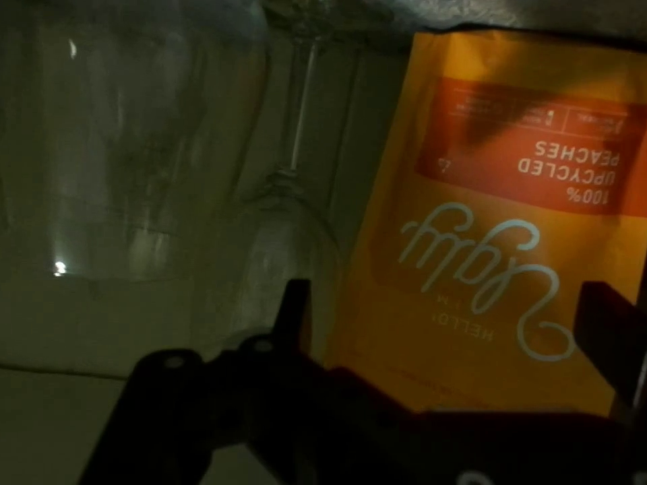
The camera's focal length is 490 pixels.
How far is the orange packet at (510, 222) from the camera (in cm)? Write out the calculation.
Real span ≈ 12.3 cm
Edges: (375, 181), (645, 264)
Span in pixels = sqrt((645 - 375)^2 + (264 - 181)^2) = 282 px
Distance = focal length * real span / span in pixels = 490 * 12.3 / 282 = 21.4 cm
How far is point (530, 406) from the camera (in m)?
0.225
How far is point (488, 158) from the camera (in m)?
0.202
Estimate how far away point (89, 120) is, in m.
0.154
